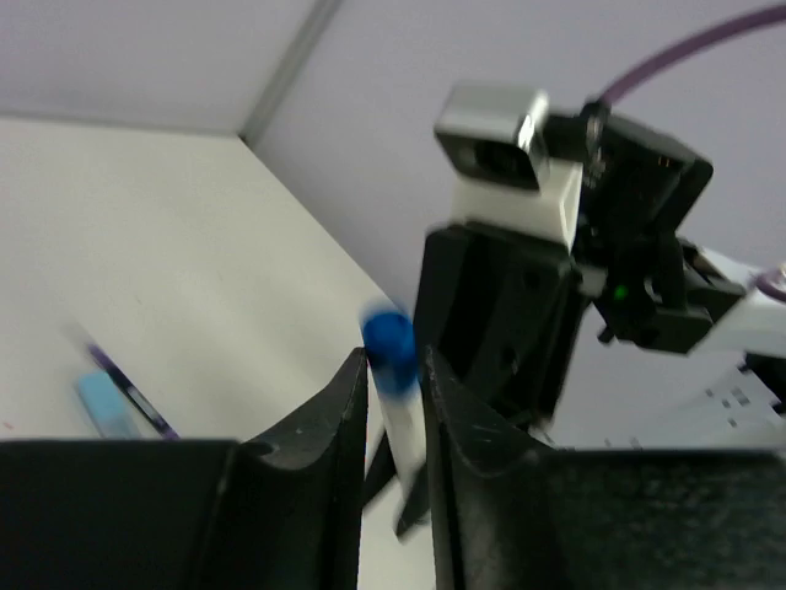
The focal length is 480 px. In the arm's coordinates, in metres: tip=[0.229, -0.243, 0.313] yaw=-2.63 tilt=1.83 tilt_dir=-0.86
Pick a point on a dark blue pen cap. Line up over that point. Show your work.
Dark blue pen cap: pixel (388, 332)
Where the gripper would land: (394, 357)
Error right in the picture ≈ -0.004 m
Error up in the picture ≈ 0.006 m
Picture right, in the arm's axes = (cos(yaw), sin(yaw)) = (cos(-2.63), sin(-2.63)) = (-0.872, -0.490)
Picture up, in the arm's axes = (-sin(yaw), cos(yaw)) = (0.490, -0.872)
Move = error right * picture right + error up * picture up = -0.004 * (-0.872, -0.490) + 0.006 * (0.490, -0.872) = (0.006, -0.003) m
Goal = tip + move = (0.229, -0.243) + (0.006, -0.003) = (0.235, -0.246) m
Length of the move = sqrt(0.006^2 + (-0.003)^2) = 0.007 m
Lined up to begin with (within 0.02 m)? 0.007 < 0.02, so yes
